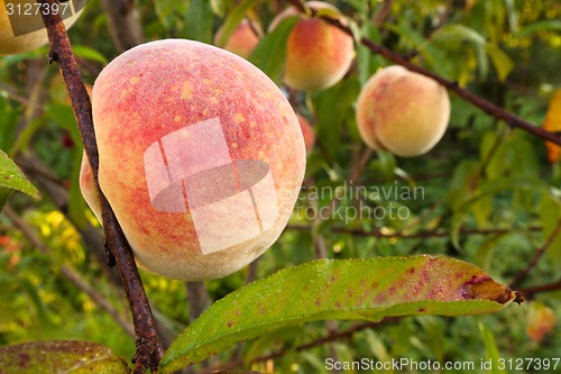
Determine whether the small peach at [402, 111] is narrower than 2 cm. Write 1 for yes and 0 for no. 0
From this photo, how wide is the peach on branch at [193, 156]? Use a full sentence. The peach on branch at [193, 156] measures 7.2 cm across.
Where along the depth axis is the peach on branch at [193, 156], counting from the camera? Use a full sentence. The peach on branch at [193, 156] lies at roughly 29.3 cm from the camera.
